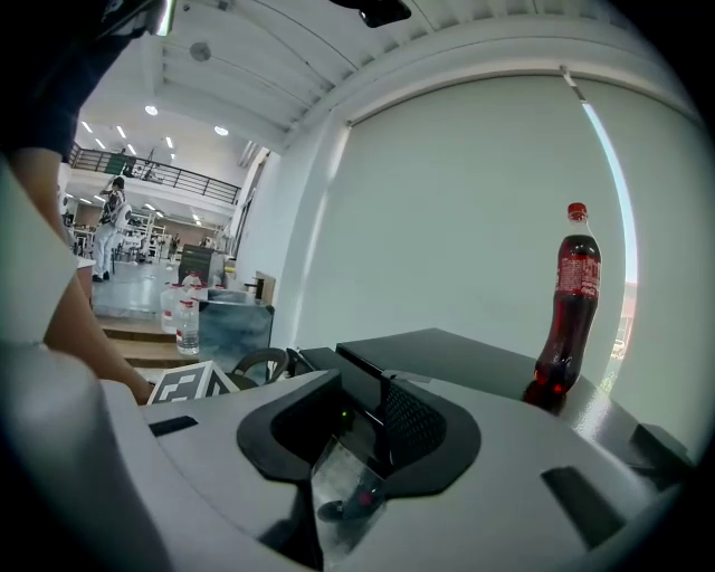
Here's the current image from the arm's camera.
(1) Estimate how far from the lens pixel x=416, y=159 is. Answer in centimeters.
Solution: approximately 74.8 cm
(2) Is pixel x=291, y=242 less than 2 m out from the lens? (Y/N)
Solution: Y
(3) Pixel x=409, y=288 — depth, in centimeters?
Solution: approximately 72.7 cm
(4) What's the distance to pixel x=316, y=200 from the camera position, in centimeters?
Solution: approximately 121.2 cm
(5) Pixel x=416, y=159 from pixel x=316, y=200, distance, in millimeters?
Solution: approximately 788 mm
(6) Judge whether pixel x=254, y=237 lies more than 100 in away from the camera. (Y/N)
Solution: N
